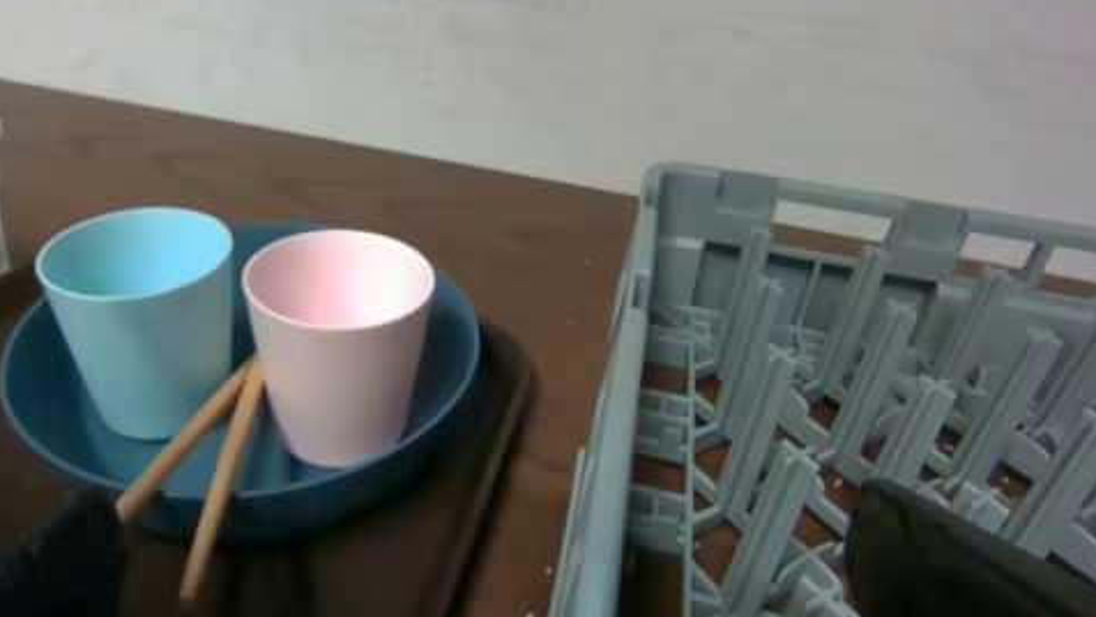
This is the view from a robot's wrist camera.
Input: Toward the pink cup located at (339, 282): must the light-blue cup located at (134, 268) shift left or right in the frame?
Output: right
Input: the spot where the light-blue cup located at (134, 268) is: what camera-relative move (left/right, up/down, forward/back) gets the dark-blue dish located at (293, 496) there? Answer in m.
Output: 0.087m left / 0.082m up / 0.067m forward
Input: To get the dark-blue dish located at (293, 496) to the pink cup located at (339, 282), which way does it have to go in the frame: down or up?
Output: up
